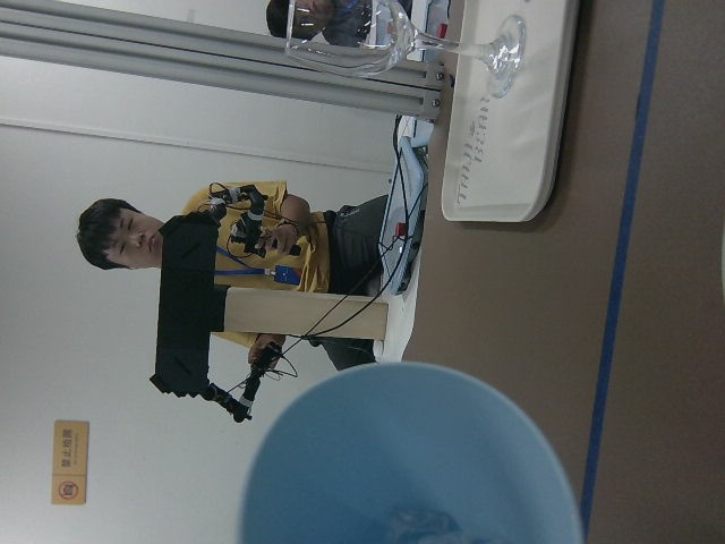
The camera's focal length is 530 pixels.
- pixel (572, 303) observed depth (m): 0.343
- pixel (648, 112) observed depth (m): 0.286
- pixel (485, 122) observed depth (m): 0.505
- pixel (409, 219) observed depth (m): 1.042
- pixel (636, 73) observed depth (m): 0.299
